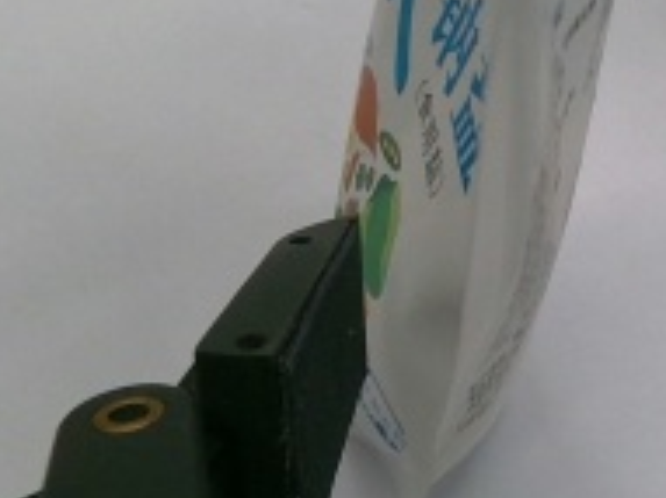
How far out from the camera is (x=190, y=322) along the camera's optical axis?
19.1 cm

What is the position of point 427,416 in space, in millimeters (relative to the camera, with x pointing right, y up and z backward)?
(16, -28, -124)

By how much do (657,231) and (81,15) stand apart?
0.185 meters

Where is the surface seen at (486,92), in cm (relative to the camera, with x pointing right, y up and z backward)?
(2.0, 2.1, -9.9)

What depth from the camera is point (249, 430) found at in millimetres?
76

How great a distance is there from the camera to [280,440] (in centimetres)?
7.5

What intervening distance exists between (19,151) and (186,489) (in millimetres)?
176

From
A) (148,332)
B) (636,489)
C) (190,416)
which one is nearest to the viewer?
(190,416)

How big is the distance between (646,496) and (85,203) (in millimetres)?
157

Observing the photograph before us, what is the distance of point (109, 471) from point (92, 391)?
0.120 metres

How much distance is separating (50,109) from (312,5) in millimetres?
86

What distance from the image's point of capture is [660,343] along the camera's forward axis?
0.613ft

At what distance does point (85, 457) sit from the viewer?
69 millimetres

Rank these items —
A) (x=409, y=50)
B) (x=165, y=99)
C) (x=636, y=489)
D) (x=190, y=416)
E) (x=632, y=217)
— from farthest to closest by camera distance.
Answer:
(x=165, y=99) > (x=632, y=217) > (x=636, y=489) > (x=409, y=50) > (x=190, y=416)

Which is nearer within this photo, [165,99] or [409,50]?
[409,50]

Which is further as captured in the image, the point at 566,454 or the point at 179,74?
the point at 179,74

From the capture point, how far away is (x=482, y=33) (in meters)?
0.098

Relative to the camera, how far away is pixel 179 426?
0.235 feet

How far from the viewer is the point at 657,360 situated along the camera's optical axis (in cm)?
18.4

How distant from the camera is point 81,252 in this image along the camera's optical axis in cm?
20.1

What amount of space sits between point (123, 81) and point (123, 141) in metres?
0.023

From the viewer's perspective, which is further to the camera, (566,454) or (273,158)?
(273,158)

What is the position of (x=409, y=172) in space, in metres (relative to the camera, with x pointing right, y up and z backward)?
(0.011, 0.011, -0.108)
